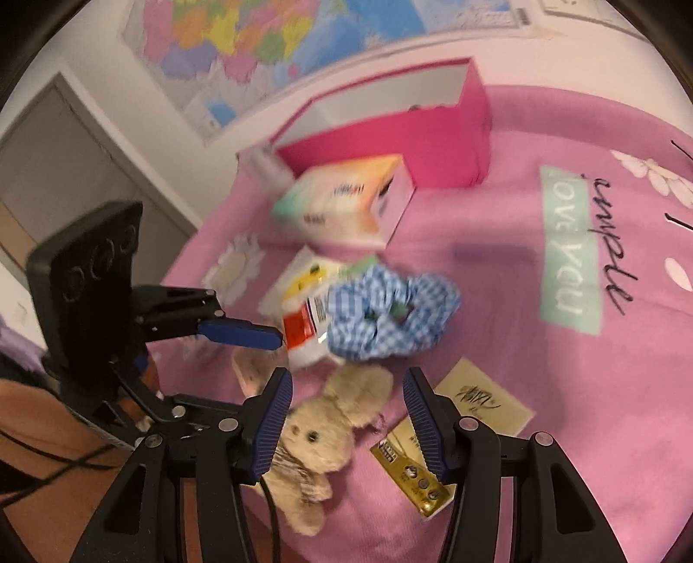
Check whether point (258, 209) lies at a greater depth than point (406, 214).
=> Yep.
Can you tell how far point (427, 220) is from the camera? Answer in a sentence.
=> Its depth is about 23.0 cm.
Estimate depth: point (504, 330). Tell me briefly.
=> 14.9 cm, roughly.
